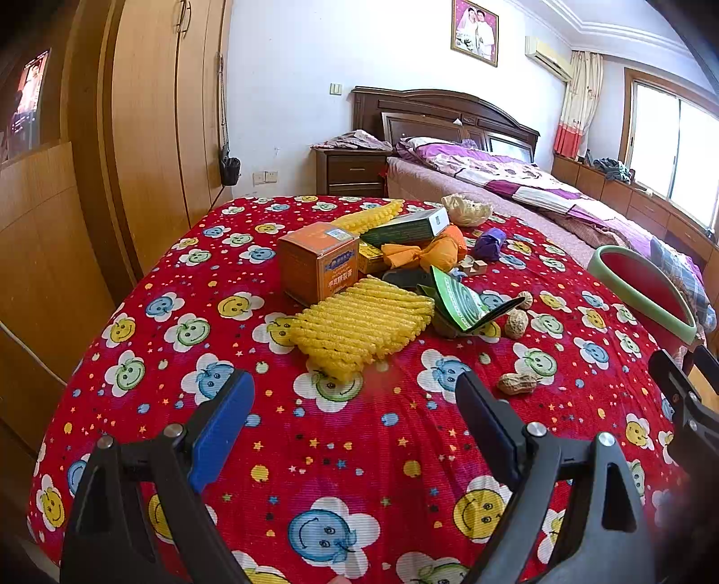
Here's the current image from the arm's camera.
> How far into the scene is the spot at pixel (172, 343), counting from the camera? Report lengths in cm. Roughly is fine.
about 16 cm
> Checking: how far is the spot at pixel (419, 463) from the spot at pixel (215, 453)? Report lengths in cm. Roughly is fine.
about 9 cm
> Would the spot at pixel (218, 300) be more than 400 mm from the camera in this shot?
no
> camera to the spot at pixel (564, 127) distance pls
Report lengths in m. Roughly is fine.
about 2.12 m
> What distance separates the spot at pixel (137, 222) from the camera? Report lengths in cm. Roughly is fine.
about 39 cm
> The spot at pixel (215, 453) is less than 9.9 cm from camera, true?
yes
